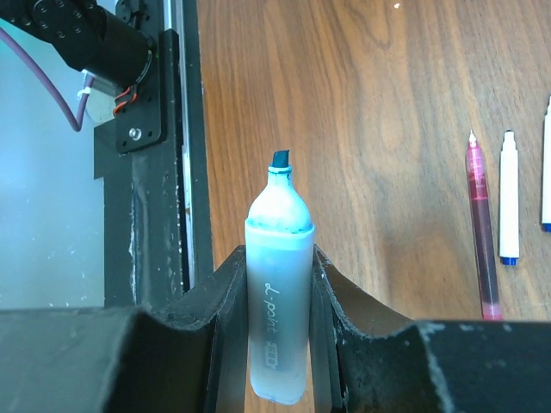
What's the front-to-back distance from the surface at x=517, y=208 to the surface at x=53, y=170, relative to the camera in m?
Answer: 0.236
What's the front-to-back distance from the surface at x=436, y=161 to the surface at x=85, y=218, relative to the camera in m?
Answer: 0.164
What's the front-to-back distance from the surface at x=372, y=294 to the surface at x=126, y=132, relative to the camera in m?
Answer: 0.130
distance from the surface at x=436, y=161 to the surface at x=85, y=218 in m?
Answer: 0.381
At what distance from the camera does the surface at x=219, y=199 appear in m?
Answer: 0.318
how far is it the surface at x=126, y=132 to the surface at x=372, y=294
(Unit: m)
Answer: 0.309
what's the real distance the surface at x=517, y=208 to the surface at x=219, y=199
(Unit: m)
Answer: 0.233
